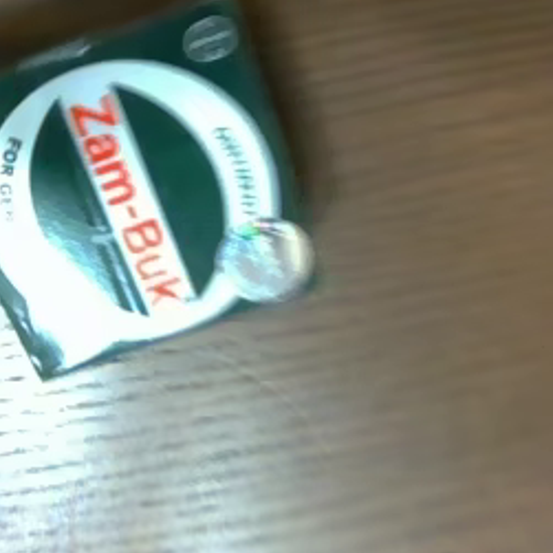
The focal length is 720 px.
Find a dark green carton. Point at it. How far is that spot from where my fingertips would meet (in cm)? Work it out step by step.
Where the fingertips would meet: pixel (251, 437), depth ≈ 9.5 cm
Dark green carton: pixel (111, 157), depth ≈ 13.6 cm
Ahead = object depth - fingertip depth = 13.6 - 9.5 = 4.1 cm
Right of the fingertips ≈ -2.7 cm
Down from the fingertips ≈ -3.8 cm
Total distance = √(ahead² + right² + down²) = √(4.1² + (-2.7)² + (-3.8)²) = 6.2 cm
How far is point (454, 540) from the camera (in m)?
0.199
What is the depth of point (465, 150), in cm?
16.8
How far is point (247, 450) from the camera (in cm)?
18.6
